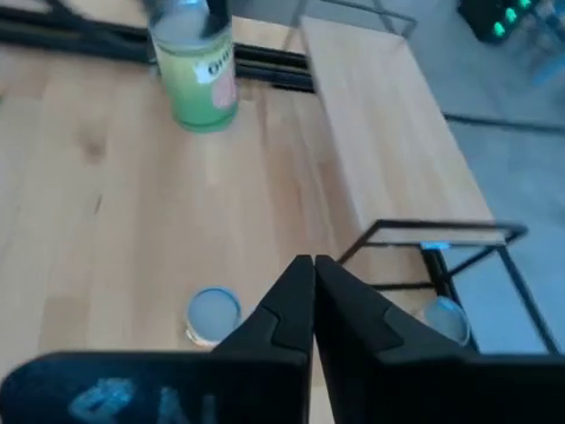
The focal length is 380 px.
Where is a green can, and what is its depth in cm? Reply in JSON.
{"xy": [192, 35], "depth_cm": 48.0}
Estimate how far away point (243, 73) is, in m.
0.70
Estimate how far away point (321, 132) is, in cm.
69.1
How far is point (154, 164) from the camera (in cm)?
55.3
